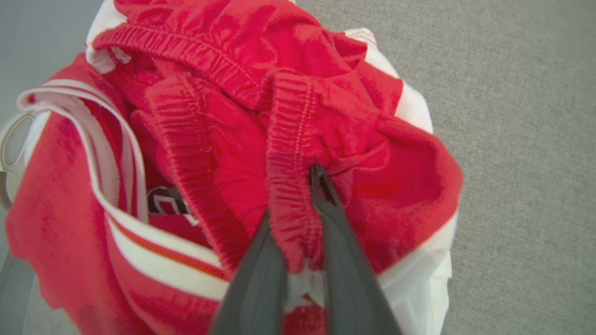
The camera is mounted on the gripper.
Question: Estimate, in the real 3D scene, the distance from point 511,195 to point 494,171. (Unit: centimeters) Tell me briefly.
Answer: Measured in 3D, the distance from point 511,195 to point 494,171 is 1.7 cm.

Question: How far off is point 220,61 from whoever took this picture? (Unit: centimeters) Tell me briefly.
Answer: Looking through the camera, point 220,61 is about 11.2 cm away.

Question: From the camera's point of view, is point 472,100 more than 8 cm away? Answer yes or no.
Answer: Yes

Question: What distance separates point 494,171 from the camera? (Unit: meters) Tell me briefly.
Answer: The estimated depth of point 494,171 from the camera is 0.139 m.

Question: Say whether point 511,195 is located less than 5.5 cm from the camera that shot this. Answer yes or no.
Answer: No

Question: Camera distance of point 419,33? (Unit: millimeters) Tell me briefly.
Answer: Point 419,33 sits 157 mm from the camera.

